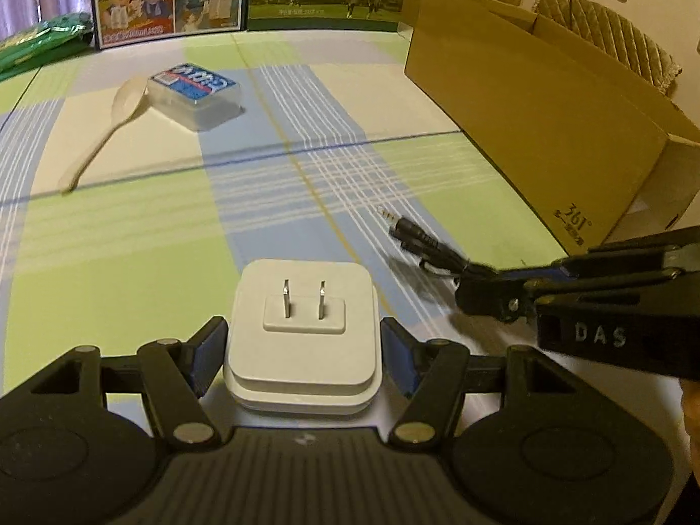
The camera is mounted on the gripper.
### If a caption for this image read 'the white plug is on the left, the green packet at (22, 49) is on the right', would the caption contain an error?
yes

### If columns are counted from the image's left edge, is the green packet at (22, 49)'s column number minus the white plug's negative or positive?
negative

